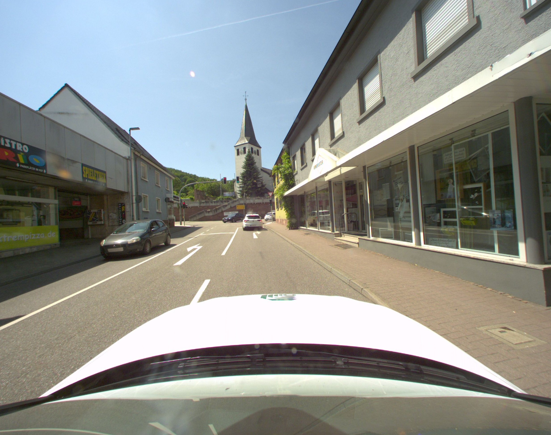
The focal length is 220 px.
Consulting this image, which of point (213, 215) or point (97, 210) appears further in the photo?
point (213, 215)

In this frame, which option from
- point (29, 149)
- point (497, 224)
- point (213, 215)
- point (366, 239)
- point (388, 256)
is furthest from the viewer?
point (213, 215)

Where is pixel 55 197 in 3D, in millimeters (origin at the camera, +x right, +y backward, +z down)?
(-11671, -11434, -1048)

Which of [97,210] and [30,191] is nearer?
[30,191]

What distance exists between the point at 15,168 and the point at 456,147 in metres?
14.3

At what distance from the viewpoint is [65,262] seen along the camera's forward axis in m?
8.17

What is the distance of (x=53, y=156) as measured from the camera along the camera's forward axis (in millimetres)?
9582

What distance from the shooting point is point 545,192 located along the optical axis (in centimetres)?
334

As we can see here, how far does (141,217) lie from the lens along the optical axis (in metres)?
17.9

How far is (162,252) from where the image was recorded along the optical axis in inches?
368

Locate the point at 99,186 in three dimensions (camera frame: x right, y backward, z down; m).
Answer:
(-10.61, -13.00, -1.84)

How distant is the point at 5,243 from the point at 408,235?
15.0m

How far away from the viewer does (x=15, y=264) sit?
774 centimetres

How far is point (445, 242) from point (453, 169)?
64.5 inches

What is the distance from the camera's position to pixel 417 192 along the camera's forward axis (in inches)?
204

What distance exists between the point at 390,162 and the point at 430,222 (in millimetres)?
2242

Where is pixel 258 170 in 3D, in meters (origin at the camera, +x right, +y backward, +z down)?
(-5.41, -70.07, -15.18)

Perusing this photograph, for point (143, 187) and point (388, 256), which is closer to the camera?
point (388, 256)

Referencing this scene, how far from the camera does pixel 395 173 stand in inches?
271

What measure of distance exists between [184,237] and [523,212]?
1573 centimetres

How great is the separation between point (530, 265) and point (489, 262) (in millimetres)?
524

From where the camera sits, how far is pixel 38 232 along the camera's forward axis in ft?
33.8

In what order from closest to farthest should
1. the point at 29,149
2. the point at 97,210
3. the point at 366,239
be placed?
the point at 366,239, the point at 29,149, the point at 97,210
